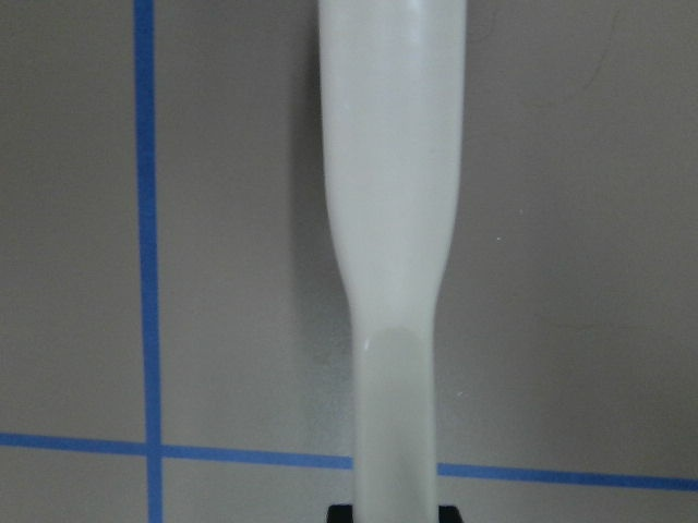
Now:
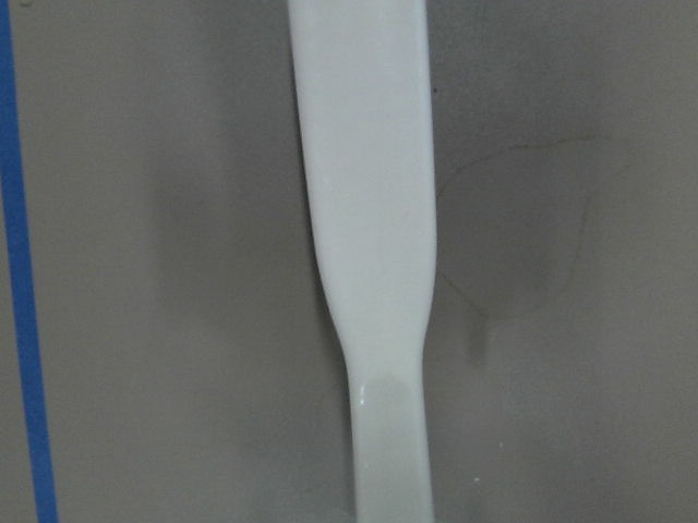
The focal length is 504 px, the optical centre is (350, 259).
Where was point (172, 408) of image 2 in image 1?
[265, 167]
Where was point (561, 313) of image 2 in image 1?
[585, 108]
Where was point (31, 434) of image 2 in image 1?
[142, 183]
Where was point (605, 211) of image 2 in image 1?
[632, 24]
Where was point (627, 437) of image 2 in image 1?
[618, 215]
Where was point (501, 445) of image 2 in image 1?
[522, 215]
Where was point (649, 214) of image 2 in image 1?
[665, 30]
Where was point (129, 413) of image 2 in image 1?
[228, 170]
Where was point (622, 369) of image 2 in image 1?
[623, 159]
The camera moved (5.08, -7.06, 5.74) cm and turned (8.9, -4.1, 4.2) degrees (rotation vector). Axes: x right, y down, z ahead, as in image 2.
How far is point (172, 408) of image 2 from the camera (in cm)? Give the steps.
Match in image 1: (265, 167)
Lens distortion: small
Corrected for the turn = (265, 167) rotated by (-8.9, 4.1, -4.2) degrees = (299, 252)
Parallax in y = 252 - 408 = -156 px
Pixels from centre = 252 - 259 = -7 px
Depth = (focal length × move down - pixels from centre × move ahead) / parallax = (504 × (-7.06) - (-7) × 5.74) / (-156) = (-3558.24 - (-40.18)) / (-156) = -3518.06 / (-156) = 22.6 cm
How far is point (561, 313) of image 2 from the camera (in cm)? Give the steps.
Match in image 1: (585, 108)
Lens distortion: small
Corrected for the turn = (585, 108) rotated by (-8.9, 4.1, -4.2) degrees = (612, 168)
Parallax in y = 168 - 313 = -145 px
Pixels from centre = 168 - 259 = -91 px
Depth = (focal length × move down - pixels from centre × move ahead) / parallax = (504 × (-7.06) - (-91) × 5.74) / (-145) = (-3558.24 - (-522.34)) / (-145) = -3035.9 / (-145) = 20.9 cm
